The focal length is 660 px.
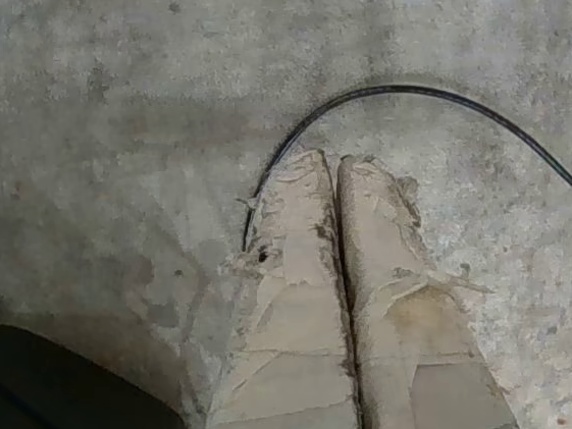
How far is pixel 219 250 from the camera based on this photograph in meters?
0.535

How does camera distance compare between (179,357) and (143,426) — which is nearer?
(143,426)

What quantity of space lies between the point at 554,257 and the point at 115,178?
355 mm

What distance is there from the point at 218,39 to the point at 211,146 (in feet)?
0.265

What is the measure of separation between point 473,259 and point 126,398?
0.296 metres

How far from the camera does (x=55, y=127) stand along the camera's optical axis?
510mm

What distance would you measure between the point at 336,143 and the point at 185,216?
13.4 centimetres

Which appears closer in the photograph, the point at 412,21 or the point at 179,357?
the point at 412,21

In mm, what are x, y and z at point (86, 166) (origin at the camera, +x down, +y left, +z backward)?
(-37, 159, -517)

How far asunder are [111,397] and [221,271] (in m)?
0.130

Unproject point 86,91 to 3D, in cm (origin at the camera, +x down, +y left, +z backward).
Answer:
(-9.4, 15.5, -50.1)

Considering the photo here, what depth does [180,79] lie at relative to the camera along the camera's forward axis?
49.8 centimetres

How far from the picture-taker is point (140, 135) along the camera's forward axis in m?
0.510

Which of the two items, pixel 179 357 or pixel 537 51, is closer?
pixel 537 51

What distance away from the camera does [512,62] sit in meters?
0.490

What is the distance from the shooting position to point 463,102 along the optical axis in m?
0.485

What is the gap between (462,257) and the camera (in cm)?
53.1

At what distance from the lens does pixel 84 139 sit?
1.677ft

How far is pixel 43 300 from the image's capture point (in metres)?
0.549

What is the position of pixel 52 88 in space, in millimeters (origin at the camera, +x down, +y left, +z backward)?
(-97, 181, -501)
